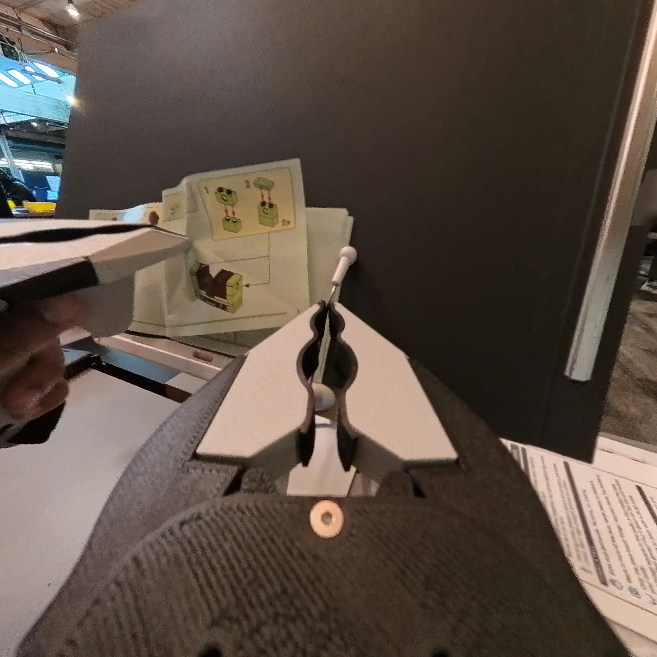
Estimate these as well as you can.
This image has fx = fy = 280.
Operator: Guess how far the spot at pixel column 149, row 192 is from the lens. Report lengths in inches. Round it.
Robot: I'd say 9 in.
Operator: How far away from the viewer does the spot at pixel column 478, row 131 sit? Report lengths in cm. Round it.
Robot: Around 14 cm.
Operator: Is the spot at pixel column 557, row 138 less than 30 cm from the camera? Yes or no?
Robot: yes
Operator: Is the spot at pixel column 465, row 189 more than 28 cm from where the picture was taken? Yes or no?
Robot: no
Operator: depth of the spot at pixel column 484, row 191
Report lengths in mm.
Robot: Somewhere near 139 mm.
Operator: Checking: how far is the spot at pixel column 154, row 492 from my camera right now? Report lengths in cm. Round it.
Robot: Maybe 6 cm.
